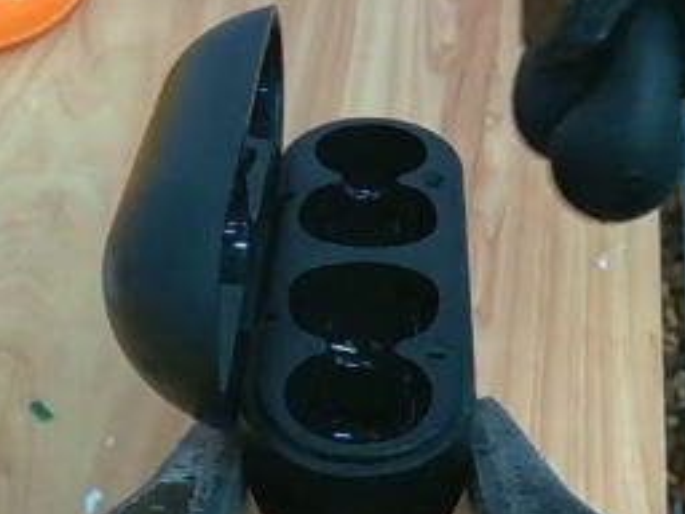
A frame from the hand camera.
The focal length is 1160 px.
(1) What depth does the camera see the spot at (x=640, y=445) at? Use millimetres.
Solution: 301
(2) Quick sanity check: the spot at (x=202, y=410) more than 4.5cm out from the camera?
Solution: yes
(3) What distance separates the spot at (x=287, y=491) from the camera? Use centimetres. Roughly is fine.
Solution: 11
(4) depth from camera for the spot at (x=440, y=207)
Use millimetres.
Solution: 139
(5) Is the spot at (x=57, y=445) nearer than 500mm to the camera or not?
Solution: yes
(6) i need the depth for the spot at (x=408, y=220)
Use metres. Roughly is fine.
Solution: 0.14
